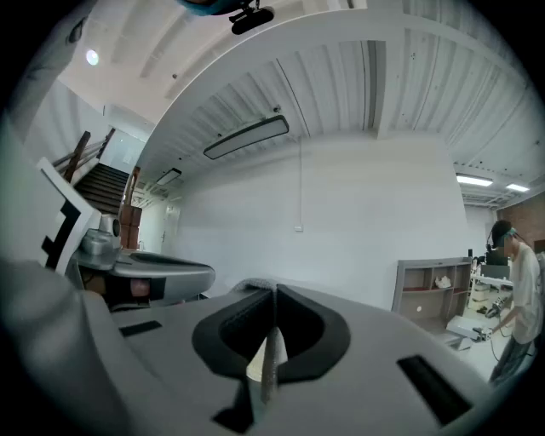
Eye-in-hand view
<question>Which one's further back, pixel 183,232 or pixel 388,215?</question>
<answer>Pixel 183,232.</answer>
<question>Which of these is closer to the viewer: pixel 390,264 or pixel 327,112?</question>
<answer>Pixel 390,264.</answer>
<question>Of the two, pixel 199,182 and pixel 275,142, which one is farther back?</question>
<answer>Pixel 199,182.</answer>
<question>Camera-to-pixel 278,257 range? Answer in m.</question>
<answer>Approximately 1.46 metres.</answer>
